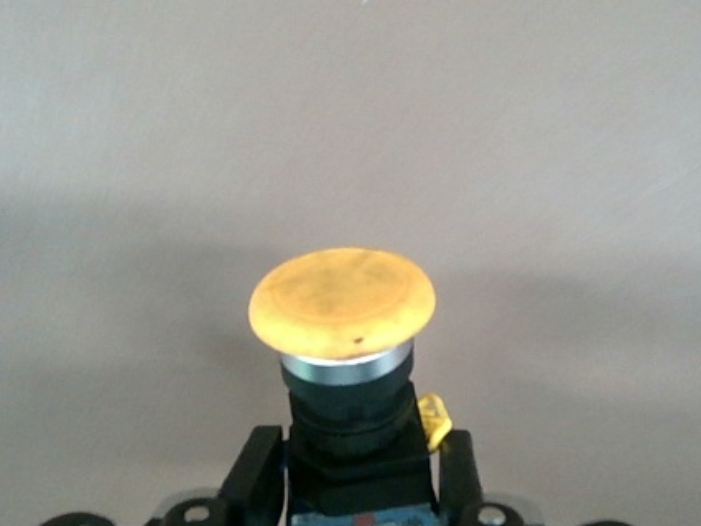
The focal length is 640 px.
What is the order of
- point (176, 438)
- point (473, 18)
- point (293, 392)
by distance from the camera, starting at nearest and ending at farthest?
point (293, 392) → point (473, 18) → point (176, 438)

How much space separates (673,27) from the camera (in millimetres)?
221

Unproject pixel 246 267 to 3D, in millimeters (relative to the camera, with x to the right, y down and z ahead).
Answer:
(-38, 1, 238)

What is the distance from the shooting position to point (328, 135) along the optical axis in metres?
0.232

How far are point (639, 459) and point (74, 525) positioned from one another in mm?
201

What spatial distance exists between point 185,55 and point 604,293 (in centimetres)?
17.7

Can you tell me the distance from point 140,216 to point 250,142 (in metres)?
0.049

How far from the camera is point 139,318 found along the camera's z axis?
0.796 ft

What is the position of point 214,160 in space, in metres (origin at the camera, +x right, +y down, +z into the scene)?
(-0.049, -0.038, 0.236)

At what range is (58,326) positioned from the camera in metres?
0.245

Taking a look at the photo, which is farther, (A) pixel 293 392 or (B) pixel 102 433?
(B) pixel 102 433

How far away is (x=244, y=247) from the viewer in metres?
0.238

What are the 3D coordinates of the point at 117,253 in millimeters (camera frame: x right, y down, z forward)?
(-85, -4, 241)

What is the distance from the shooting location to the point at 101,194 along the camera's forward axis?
239 mm

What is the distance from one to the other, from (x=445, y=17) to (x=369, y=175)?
0.063 m

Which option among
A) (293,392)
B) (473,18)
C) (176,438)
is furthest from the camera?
(176,438)

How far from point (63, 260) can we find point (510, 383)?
0.564 ft

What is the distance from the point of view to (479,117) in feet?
0.750

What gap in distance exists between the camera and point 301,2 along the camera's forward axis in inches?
9.01

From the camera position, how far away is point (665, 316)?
231 millimetres

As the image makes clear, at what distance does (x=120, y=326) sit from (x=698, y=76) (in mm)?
232
